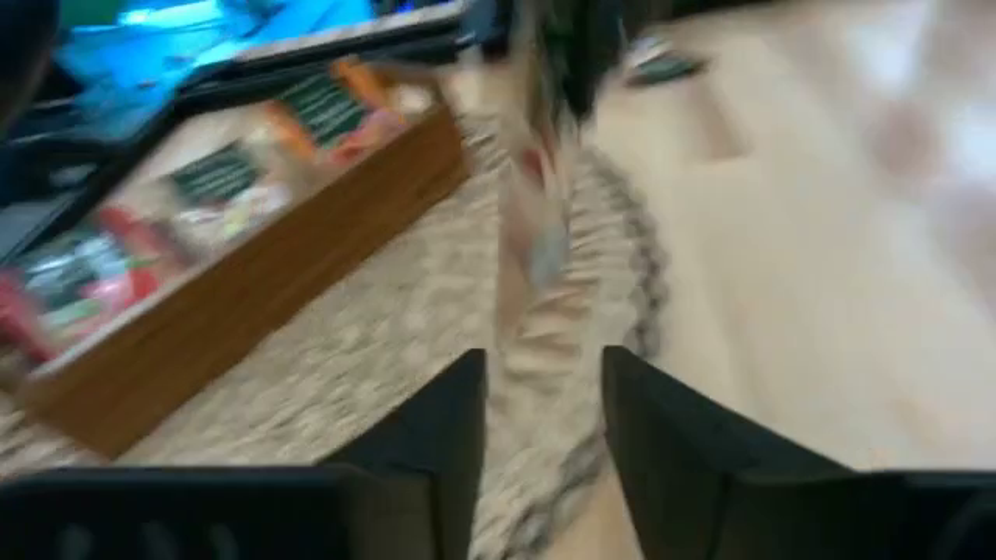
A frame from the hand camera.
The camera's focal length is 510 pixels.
**Question:** Break down the path from the hand to the wooden tray at (122, 380) into its three gripper-frame parts. [meters]
**Answer:** left: 0.169, down: 0.053, forward: 0.085

